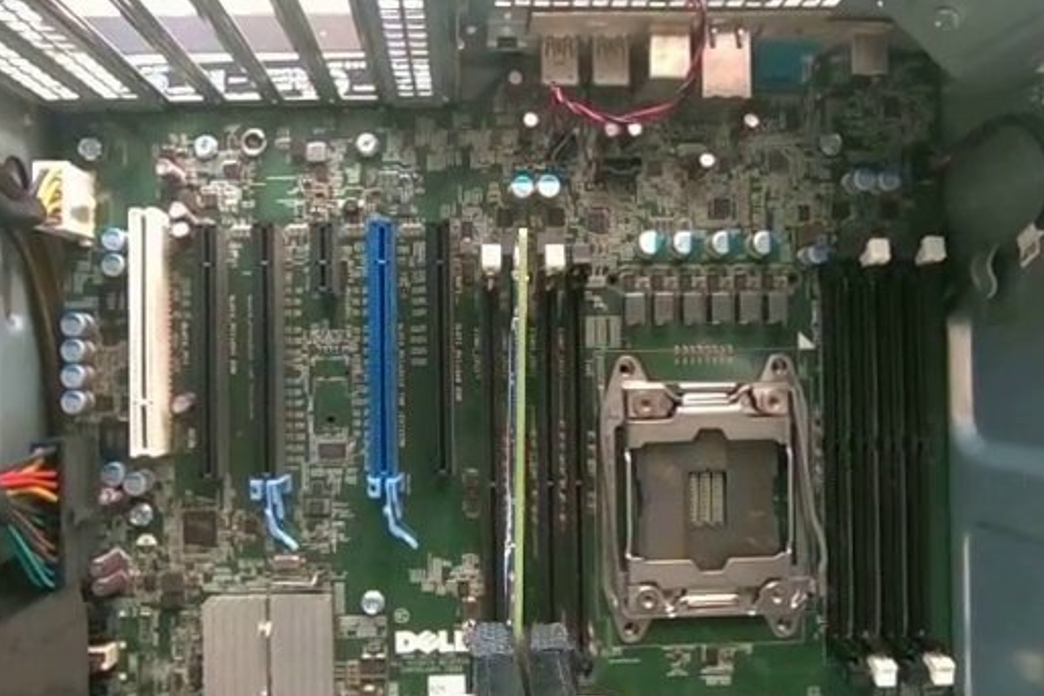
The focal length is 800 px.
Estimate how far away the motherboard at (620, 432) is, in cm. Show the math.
Real size ≈ 30.6 cm
Edges: (100, 446), (942, 424)
Size in pixels = √((942 − 100)² + (446 − 424)²) = 842 px
Depth = focal length × real size ÷ size in pixels = 800 × 30.6 ÷ 842 = 29.1 cm
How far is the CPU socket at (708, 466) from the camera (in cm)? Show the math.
Real size ≈ 8.3 cm
Edges: (706, 383), (712, 615)
Size in pixels = √((712 − 706)² + (615 − 383)²) = 232 px
Depth = focal length × real size ÷ size in pixels = 800 × 8.3 ÷ 232 = 28.6 cm
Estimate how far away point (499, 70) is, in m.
0.286
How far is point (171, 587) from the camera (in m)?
0.285
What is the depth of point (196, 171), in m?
0.289
